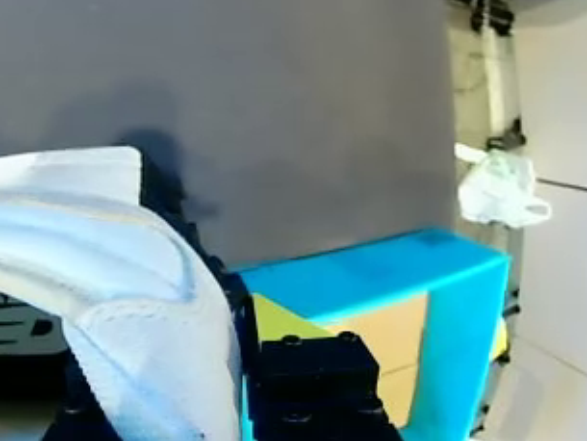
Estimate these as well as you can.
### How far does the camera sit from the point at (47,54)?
12.4 inches

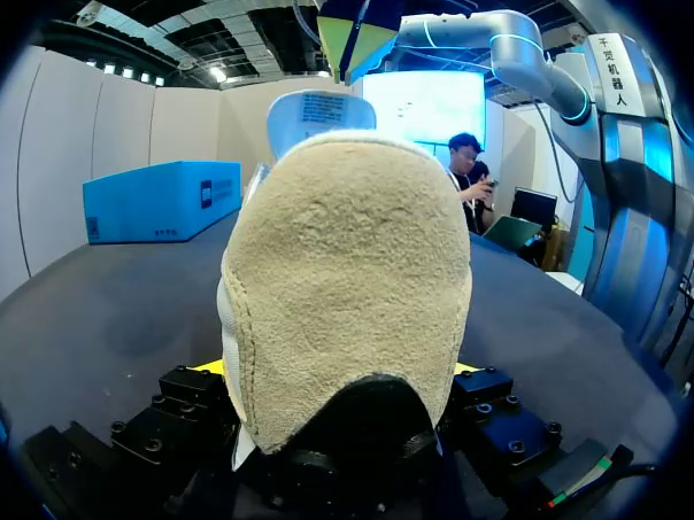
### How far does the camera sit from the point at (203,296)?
8.1 inches

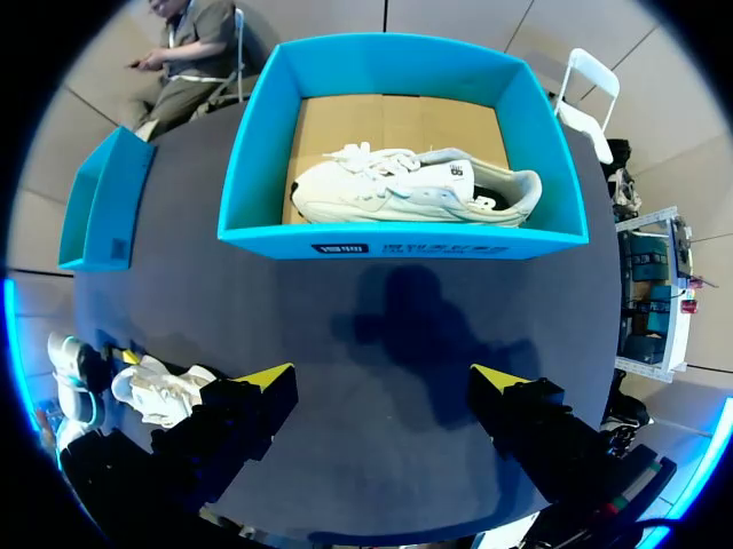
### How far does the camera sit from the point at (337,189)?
9.7 inches

